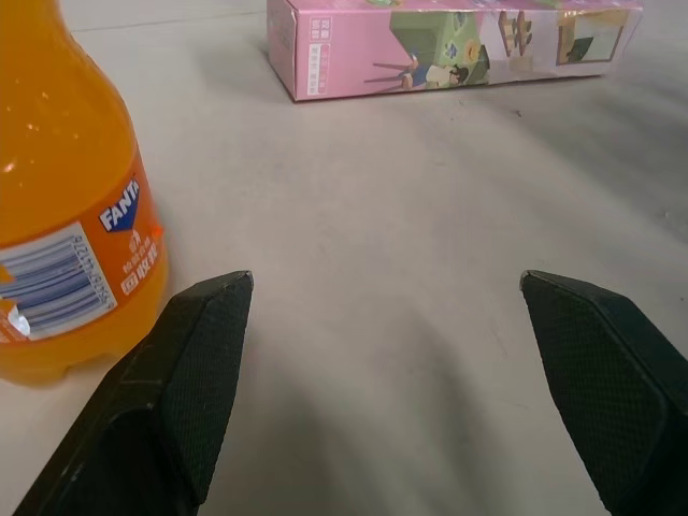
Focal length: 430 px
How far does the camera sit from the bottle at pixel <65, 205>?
The bottle at pixel <65, 205> sits about 3.6 inches away.
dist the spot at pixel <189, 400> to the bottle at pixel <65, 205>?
Looks like 2.2 inches.
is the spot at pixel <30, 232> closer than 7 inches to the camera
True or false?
true
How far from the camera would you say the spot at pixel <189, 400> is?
Depth: 2.6 inches.
